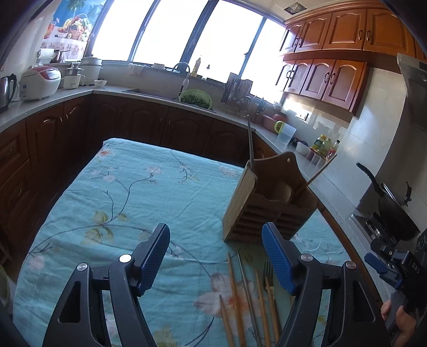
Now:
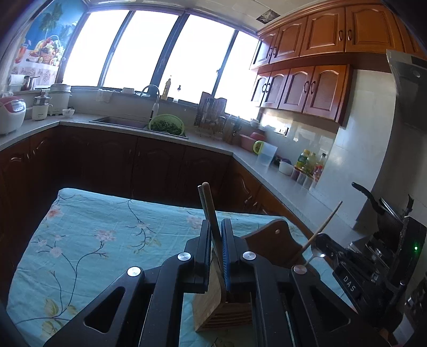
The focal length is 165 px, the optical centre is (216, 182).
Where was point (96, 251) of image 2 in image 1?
[147, 179]
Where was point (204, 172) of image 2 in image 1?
[228, 143]
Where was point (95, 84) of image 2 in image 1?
[125, 59]
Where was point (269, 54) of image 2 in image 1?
[295, 44]
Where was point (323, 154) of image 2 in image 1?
[338, 141]
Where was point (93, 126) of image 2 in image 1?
[126, 95]
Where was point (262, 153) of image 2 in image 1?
[282, 132]
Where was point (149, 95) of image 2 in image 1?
[179, 72]
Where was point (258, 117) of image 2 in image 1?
[281, 100]
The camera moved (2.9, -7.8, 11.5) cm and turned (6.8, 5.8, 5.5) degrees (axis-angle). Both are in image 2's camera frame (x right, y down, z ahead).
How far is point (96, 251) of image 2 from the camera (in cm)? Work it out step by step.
Same point in image 1: (147, 179)
Lens distortion: too large to triangulate
Depth ≈ 22.6 cm
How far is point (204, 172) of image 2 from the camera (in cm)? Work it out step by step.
Same point in image 1: (228, 143)
Lens distortion: small
Corrected for the turn = (228, 143) rotated by (-6.8, -5.8, -5.5) degrees = (208, 163)
Disparity in y = 163 − 172 = -9 px, too small to triangulate
Depth ≈ 125.4 cm
